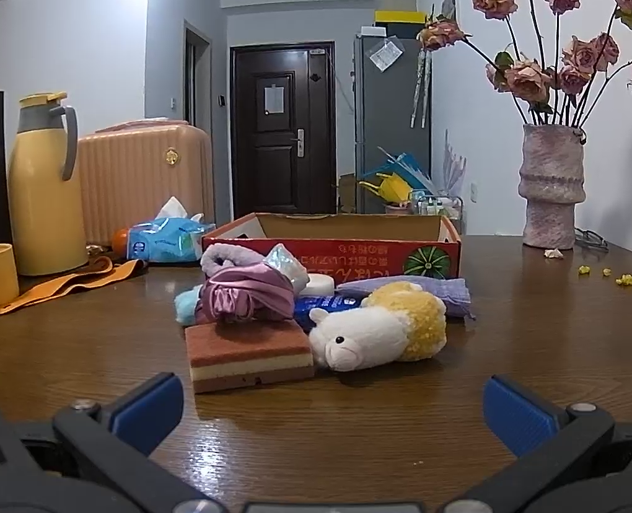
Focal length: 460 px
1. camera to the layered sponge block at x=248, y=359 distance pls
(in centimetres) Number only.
34.9
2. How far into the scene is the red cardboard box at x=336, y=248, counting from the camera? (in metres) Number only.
0.563
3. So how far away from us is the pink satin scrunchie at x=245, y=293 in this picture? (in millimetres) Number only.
365
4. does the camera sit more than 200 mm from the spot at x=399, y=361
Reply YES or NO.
YES.
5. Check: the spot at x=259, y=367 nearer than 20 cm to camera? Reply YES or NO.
NO.
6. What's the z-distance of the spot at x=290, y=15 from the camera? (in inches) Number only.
185.4
